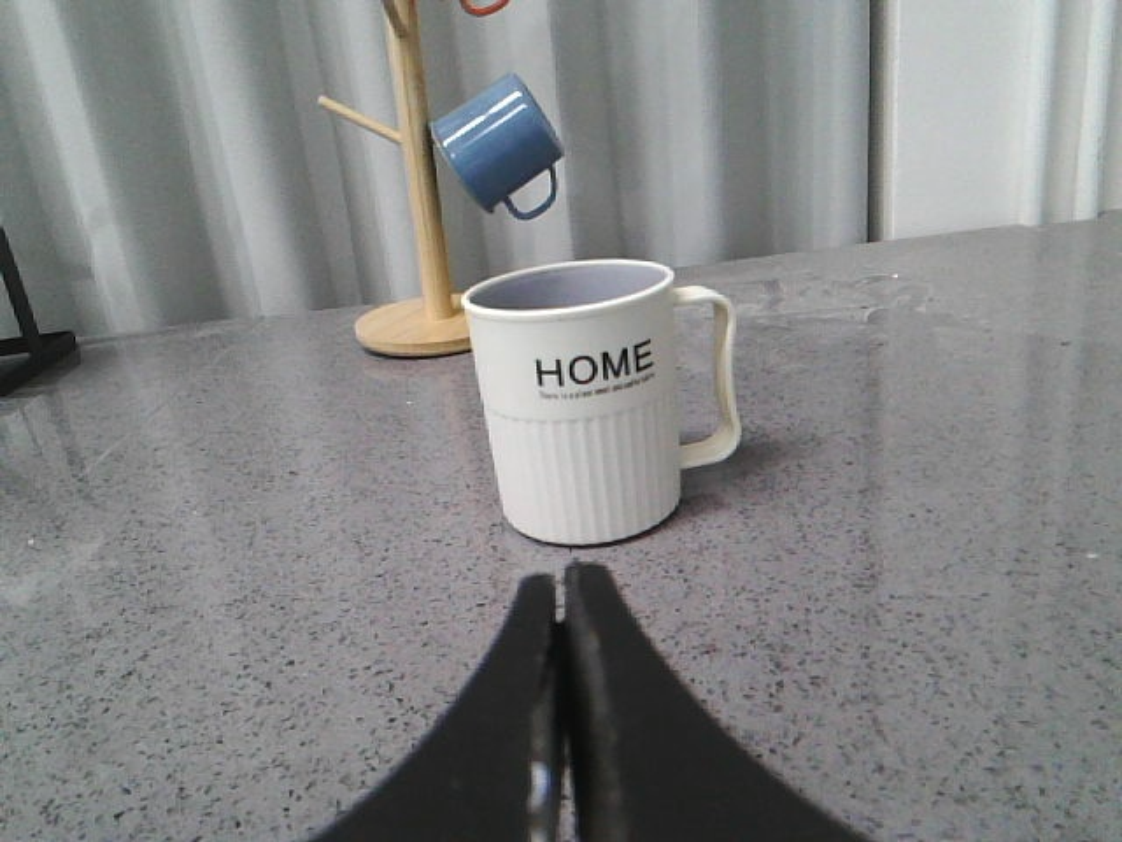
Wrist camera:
### I'm about to grab the cup. How wide is it (mm)? Just the number.
104

